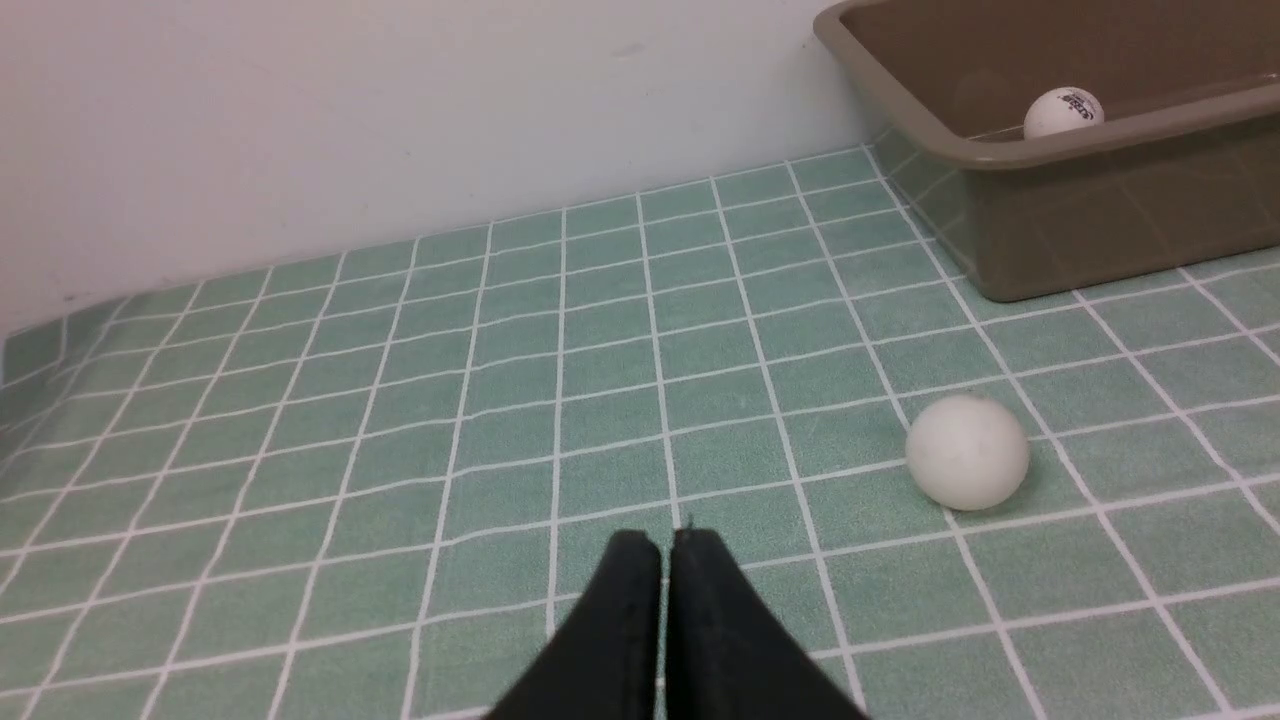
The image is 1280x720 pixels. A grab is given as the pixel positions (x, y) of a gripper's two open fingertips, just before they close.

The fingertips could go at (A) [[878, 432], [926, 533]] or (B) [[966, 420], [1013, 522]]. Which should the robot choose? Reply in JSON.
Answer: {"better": "B", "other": "slips"}

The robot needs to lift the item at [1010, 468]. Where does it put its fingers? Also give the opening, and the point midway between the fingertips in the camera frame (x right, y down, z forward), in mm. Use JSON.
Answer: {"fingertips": [[874, 463], [1059, 479]], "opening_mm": 61, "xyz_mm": [113, 35, 320]}

